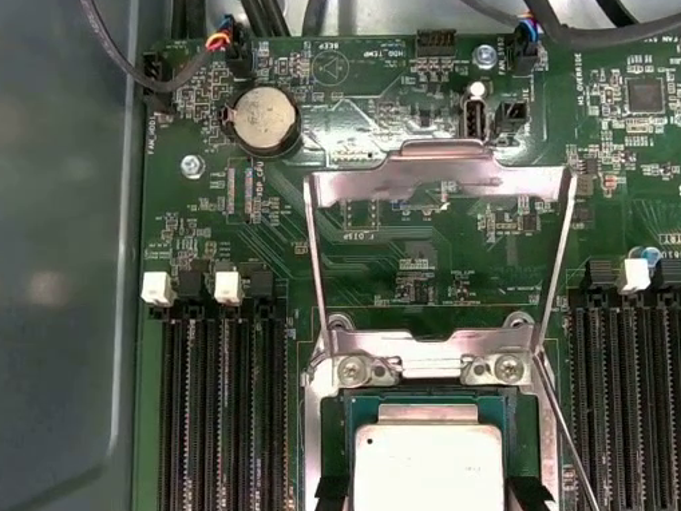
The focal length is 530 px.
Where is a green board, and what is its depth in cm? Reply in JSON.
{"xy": [438, 262], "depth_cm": 16.6}
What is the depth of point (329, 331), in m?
0.160
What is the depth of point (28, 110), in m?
0.122
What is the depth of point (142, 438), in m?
0.159
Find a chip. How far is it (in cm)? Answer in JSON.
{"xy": [644, 90], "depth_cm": 17.0}
